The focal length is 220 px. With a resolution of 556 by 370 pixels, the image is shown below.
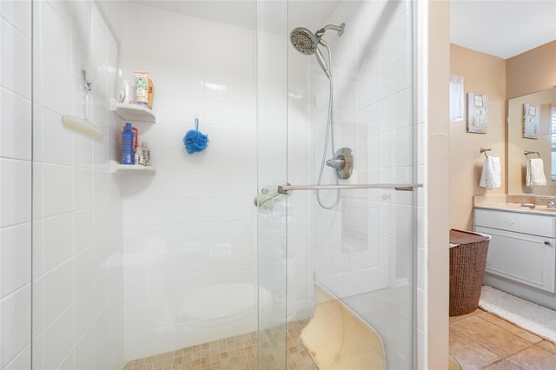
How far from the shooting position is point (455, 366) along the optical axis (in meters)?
1.22

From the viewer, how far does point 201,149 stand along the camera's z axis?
147cm

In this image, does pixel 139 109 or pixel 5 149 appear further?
pixel 139 109

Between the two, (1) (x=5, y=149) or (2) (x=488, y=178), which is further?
(2) (x=488, y=178)

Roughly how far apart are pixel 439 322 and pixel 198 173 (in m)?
1.51

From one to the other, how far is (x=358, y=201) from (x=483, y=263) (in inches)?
55.1

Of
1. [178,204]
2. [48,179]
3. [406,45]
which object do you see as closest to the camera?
[48,179]

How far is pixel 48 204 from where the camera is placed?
2.33 ft

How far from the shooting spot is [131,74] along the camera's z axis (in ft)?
4.55

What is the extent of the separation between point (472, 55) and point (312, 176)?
8.51 feet

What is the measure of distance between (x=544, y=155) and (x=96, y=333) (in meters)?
3.80

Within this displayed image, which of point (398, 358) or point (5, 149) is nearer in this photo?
point (5, 149)

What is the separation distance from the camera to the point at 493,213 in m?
2.16

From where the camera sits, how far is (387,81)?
1076 mm

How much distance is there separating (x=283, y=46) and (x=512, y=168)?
2901mm

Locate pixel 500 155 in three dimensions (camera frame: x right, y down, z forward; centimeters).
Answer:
(242, -32, 245)

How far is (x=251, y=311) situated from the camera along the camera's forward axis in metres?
1.59

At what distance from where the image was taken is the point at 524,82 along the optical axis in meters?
2.33

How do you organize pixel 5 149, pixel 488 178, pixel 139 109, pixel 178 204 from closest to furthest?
pixel 5 149
pixel 139 109
pixel 178 204
pixel 488 178

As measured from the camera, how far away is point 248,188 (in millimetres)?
1632

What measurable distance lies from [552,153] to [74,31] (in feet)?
12.1

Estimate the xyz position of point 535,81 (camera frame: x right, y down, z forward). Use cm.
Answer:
(257, -104, 225)

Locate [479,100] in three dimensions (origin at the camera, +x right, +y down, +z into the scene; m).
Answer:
(2.08, -0.87, 2.32)
